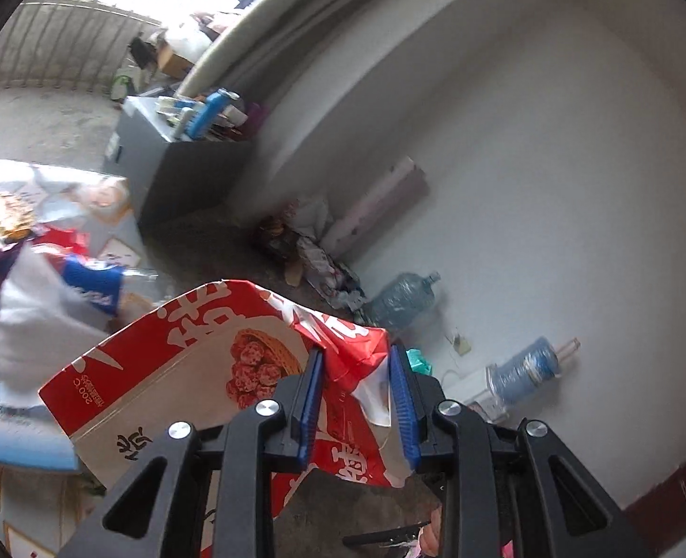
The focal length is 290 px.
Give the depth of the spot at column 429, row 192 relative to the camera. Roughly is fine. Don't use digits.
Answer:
one hundred fifty-seven centimetres
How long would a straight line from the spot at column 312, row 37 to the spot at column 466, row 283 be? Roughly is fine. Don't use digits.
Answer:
one hundred fifty-six centimetres
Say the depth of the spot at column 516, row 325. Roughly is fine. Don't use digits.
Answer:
one hundred forty-seven centimetres
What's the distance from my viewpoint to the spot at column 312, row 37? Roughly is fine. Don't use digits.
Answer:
one hundred three centimetres
